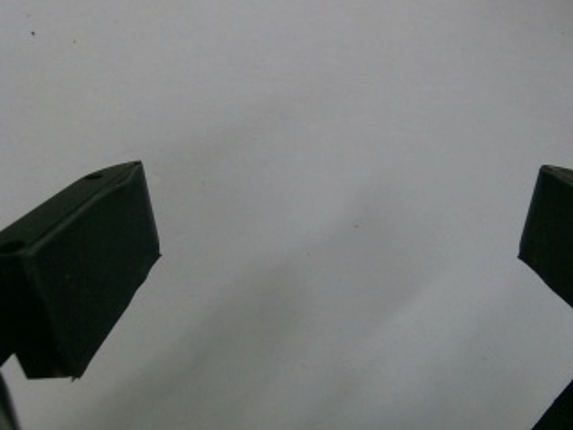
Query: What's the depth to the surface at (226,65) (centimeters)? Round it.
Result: 20
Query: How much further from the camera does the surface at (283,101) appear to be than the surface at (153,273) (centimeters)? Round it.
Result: 4
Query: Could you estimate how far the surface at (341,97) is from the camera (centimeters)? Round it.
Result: 19
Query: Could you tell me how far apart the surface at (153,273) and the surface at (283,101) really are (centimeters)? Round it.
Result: 10
